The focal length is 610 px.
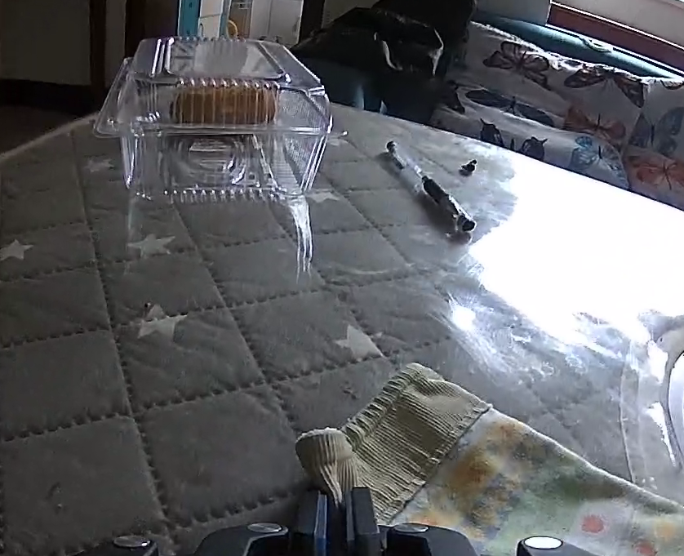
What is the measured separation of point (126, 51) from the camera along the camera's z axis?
2.34 metres

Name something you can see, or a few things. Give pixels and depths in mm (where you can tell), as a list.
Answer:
- clear plastic clamshell box (215,131)
- pen (432,188): 412 mm
- pale green patterned garment (615,500): 197 mm

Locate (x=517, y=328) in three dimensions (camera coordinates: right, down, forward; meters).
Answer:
(0.087, 0.024, 0.293)

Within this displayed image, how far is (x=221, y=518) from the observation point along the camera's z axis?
174 millimetres

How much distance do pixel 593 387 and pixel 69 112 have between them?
274.2cm

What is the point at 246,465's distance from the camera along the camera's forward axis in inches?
7.65

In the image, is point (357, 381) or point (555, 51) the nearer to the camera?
point (357, 381)

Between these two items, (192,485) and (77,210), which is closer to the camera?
(192,485)

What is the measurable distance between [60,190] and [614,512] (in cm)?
34.9

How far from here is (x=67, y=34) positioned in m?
2.30

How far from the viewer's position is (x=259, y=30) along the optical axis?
3911 millimetres

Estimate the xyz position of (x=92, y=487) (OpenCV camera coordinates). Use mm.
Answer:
(-81, 66, 175)

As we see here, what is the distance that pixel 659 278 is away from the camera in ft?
1.23

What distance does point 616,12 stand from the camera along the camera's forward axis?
2.21 meters

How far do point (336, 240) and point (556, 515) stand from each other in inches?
7.82

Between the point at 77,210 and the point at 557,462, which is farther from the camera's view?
the point at 77,210

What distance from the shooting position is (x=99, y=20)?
7.404 feet

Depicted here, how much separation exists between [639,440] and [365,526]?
0.16 metres
